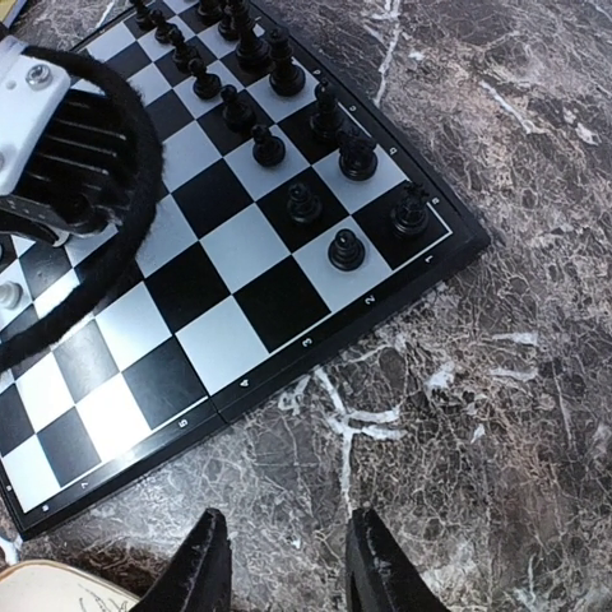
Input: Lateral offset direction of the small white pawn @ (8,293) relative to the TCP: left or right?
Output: left
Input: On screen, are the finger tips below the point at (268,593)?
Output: no
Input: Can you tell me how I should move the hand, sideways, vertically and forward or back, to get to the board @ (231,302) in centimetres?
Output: 2.5 to the left, 0.7 up, 11.1 forward
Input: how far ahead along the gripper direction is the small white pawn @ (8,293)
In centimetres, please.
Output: 12.8
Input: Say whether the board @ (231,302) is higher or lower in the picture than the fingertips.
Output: higher
